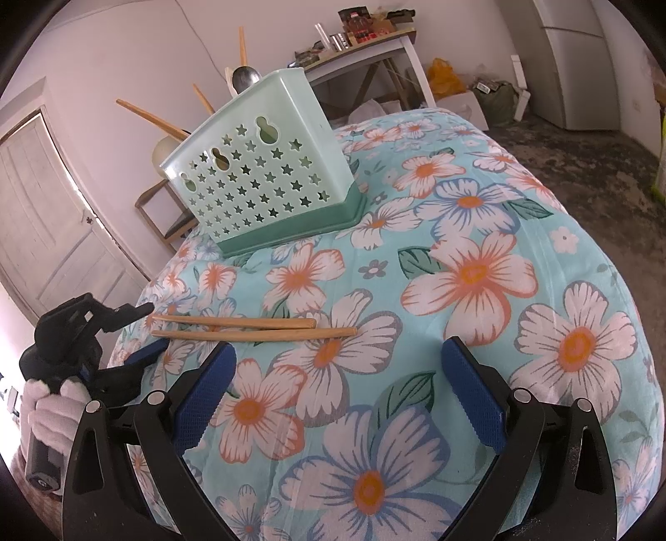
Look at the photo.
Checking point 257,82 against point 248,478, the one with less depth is point 248,478.
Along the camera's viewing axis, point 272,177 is 19.7 cm out.
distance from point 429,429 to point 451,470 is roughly 1.9 cm
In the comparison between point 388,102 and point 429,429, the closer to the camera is point 429,429.
